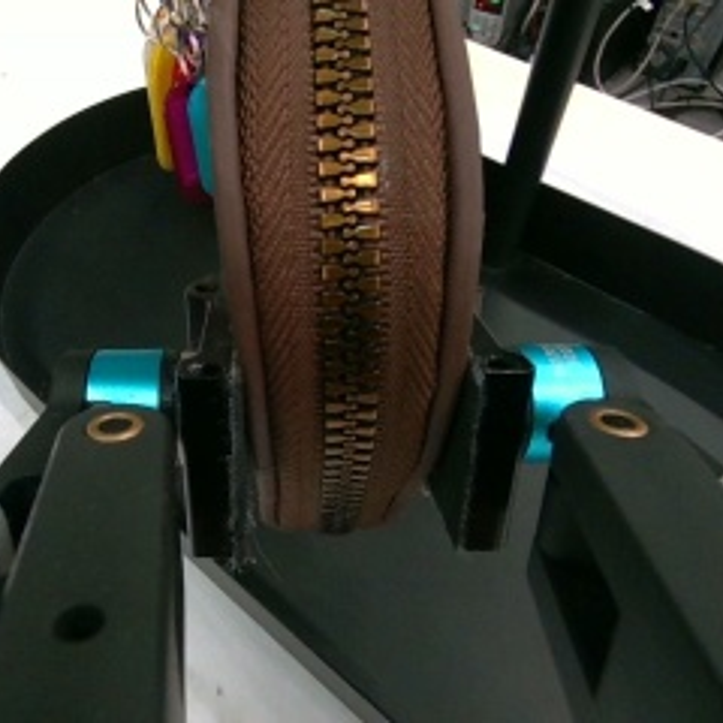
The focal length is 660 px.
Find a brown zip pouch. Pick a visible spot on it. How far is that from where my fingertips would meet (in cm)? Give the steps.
Where the fingertips would meet: at (328, 399), depth ~ 11.2 cm
Brown zip pouch: at (344, 149), depth ~ 7.6 cm
Ahead = object depth - fingertip depth = 7.6 - 11.2 = -3.6 cm
Right of the fingertips ~ -0.1 cm
Down from the fingertips ~ -3.1 cm
Total distance = sqrt(ahead**2 + right**2 + down**2) = sqrt((-3.6)**2 + (-0.1)**2 + (-3.1)**2) = 4.8 cm
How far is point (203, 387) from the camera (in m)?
0.08
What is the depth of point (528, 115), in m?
0.18
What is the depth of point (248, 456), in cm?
9.3
